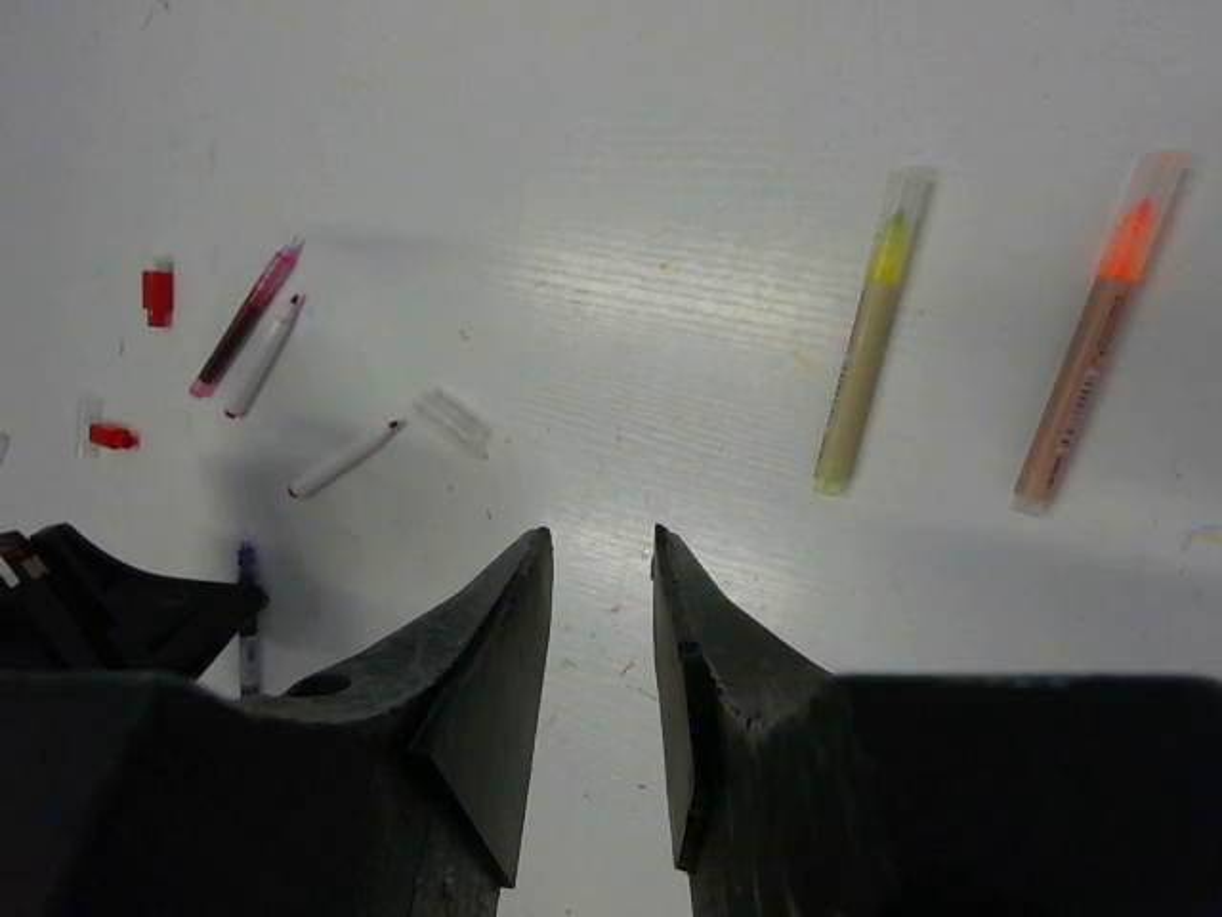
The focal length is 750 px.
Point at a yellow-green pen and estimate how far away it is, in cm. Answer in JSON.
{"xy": [909, 186], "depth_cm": 26.9}
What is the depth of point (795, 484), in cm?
29.7
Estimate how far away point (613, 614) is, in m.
0.339
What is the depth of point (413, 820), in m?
0.062
